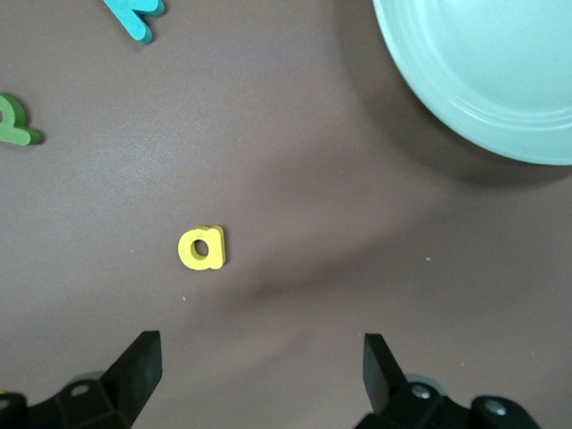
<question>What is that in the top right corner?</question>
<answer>A pale mint-green plate</answer>
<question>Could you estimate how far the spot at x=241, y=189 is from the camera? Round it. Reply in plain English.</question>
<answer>The distance from the camera to the spot at x=241, y=189 comes out to 0.20 metres.</answer>
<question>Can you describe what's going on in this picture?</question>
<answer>A gripper with two black fingers is held over a plain grayish-brown surface. A yellow letter lies near the middle, with a green piece and a blue piece partly visible toward the upper left. Part of a pale mint-green plate shows in the upper right corner, casting a soft shadow.</answer>
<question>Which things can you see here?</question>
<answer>Yellow letter, green letter-like piece, blue letter-like piece, mint-green plate, black gripper fingers</answer>
